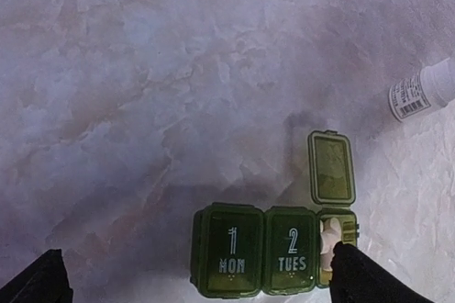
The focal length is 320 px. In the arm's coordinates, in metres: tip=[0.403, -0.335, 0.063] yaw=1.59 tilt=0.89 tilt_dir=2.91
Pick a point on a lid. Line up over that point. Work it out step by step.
Lid: pixel (329, 149)
Going straight down, the gripper lands at: (166, 258)
Gap right in the image ≈ 0.087 m
Gap up in the image ≈ 0.053 m
Image right, in the arm's axes = (cos(yaw), sin(yaw)) = (cos(1.59), sin(1.59)) = (-0.019, 1.000)
Image up, in the arm's axes = (-sin(yaw), cos(yaw)) = (-1.000, -0.019)
Move = gap right · image right + gap up · image up = 0.087 · (-0.019, 1.000) + 0.053 · (-1.000, -0.019) = (-0.055, 0.086) m
New position = tip + move = (0.403, -0.335) + (-0.055, 0.086) = (0.348, -0.249) m
Distance to move = √((-0.055)² + 0.086²) = 0.102 m
Lined up before moving (within 0.02 m)? 0.102 ≥ 0.02, so no
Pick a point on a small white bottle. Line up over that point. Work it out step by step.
Small white bottle: pixel (417, 95)
Going straight down, the gripper lands at: (166, 258)
Gap right in the image ≈ 0.173 m
Gap up in the image ≈ 0.092 m
Image right, in the arm's axes = (cos(yaw), sin(yaw)) = (cos(1.59), sin(1.59)) = (-0.019, 1.000)
Image up, in the arm's axes = (-sin(yaw), cos(yaw)) = (-1.000, -0.019)
Move = gap right · image right + gap up · image up = 0.173 · (-0.019, 1.000) + 0.092 · (-1.000, -0.019) = (-0.095, 0.171) m
New position = tip + move = (0.403, -0.335) + (-0.095, 0.171) = (0.308, -0.164) m
Distance to move = √((-0.095)² + 0.171²) = 0.196 m
Lined up before moving (within 0.02 m)? 0.196 ≥ 0.02, so no
